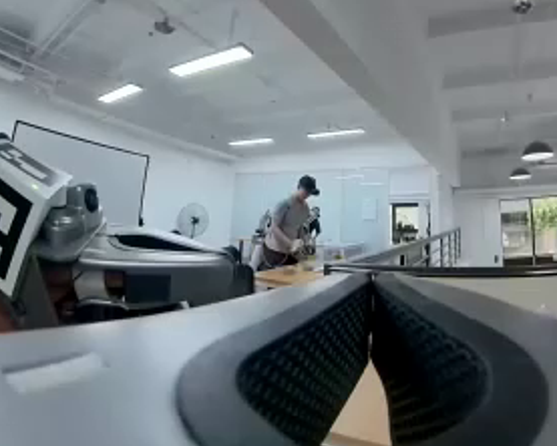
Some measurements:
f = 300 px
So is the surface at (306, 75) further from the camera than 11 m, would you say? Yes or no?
No.
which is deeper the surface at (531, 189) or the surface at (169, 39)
surface at (531, 189)
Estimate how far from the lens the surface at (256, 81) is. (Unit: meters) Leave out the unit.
5.0
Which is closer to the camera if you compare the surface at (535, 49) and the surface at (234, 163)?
surface at (535, 49)
